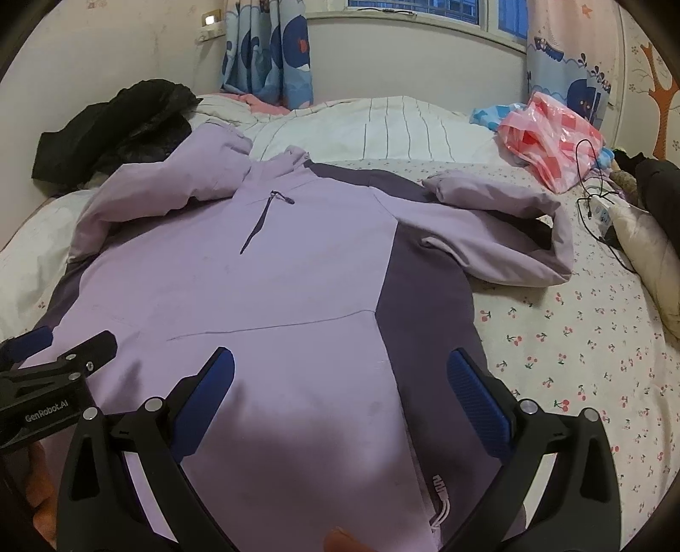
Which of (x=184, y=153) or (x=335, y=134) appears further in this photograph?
(x=335, y=134)

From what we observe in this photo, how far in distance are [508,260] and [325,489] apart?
24.6cm

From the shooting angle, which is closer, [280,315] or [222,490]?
[222,490]

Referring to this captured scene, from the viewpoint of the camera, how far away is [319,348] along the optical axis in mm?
185

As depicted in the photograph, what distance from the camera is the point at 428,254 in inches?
9.77

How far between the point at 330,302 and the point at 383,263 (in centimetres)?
6.5

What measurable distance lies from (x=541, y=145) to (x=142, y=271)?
891 millimetres

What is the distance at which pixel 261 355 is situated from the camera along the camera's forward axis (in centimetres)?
18.1

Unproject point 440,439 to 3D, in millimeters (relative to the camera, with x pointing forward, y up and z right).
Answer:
(133, -100, 64)

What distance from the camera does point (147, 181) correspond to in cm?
26.8

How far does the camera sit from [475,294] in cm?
25.2

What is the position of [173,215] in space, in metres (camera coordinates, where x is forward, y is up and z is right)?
(0.352, 0.104, -0.263)

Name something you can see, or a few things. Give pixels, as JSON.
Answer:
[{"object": "bed", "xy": [595, 340]}]

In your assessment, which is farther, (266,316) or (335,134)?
(335,134)

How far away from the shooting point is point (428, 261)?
0.802 ft

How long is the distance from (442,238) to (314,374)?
176 mm

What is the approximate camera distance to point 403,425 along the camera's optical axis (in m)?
0.14

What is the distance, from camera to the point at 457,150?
1.869ft
